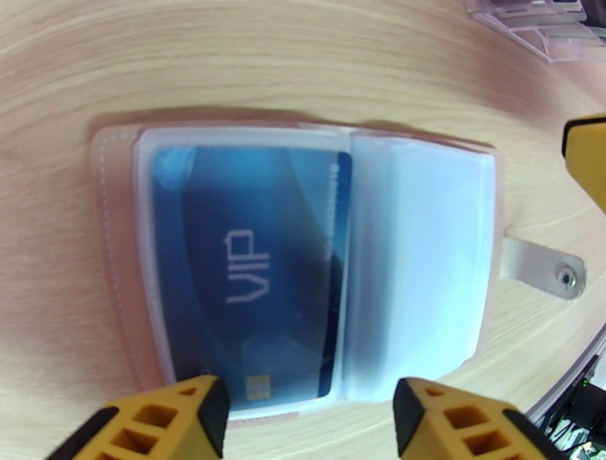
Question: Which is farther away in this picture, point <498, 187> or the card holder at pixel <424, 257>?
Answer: point <498, 187>

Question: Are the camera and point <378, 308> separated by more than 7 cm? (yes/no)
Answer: yes

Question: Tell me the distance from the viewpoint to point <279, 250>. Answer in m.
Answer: 0.086 m

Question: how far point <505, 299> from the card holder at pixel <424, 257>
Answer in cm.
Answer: 8.6 cm

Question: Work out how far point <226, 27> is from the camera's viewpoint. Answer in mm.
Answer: 80 mm

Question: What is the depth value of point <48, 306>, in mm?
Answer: 74 mm

